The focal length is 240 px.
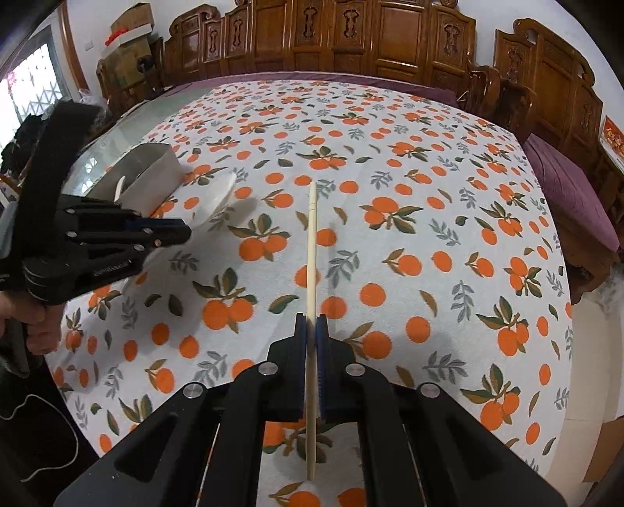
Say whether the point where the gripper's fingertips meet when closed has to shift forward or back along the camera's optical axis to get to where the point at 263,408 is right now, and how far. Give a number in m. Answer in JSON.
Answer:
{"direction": "back", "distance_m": 0.065}

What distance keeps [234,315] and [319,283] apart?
7.3cm

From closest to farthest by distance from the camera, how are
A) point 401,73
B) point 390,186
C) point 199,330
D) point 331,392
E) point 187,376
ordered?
point 331,392 → point 187,376 → point 199,330 → point 390,186 → point 401,73

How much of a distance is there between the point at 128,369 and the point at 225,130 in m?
0.39

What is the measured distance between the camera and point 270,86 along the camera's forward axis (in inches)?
19.77

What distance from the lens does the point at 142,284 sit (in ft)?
0.67

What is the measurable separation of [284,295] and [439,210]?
0.18 meters

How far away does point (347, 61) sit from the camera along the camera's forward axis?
2.833 feet

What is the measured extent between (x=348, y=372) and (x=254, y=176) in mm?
258

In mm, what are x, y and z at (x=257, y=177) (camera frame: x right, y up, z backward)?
(-64, 103, -272)

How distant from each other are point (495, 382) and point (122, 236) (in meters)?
0.30

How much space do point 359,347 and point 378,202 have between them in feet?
0.48

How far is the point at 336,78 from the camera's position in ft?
2.71

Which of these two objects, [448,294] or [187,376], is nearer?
[187,376]

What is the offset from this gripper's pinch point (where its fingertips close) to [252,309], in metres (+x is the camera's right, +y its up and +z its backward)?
(-0.047, 0.000, -0.055)

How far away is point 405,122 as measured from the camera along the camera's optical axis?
344mm

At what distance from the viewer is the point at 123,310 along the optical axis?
0.19 metres

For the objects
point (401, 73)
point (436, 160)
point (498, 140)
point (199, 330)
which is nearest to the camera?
point (199, 330)

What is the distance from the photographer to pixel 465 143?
0.31m

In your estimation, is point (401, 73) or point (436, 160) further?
point (401, 73)

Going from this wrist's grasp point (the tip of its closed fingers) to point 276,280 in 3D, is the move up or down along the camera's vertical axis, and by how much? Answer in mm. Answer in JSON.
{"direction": "up", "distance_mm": 22}

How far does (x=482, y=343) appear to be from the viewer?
0.497 feet

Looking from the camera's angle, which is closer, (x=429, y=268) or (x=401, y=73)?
(x=429, y=268)

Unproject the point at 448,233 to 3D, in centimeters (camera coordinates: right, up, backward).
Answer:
(13.9, 3.0, -21.2)

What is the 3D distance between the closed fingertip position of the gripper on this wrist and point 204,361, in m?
0.10

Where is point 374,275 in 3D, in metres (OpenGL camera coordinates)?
(0.053, -0.010, -0.193)

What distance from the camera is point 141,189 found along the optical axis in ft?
0.75
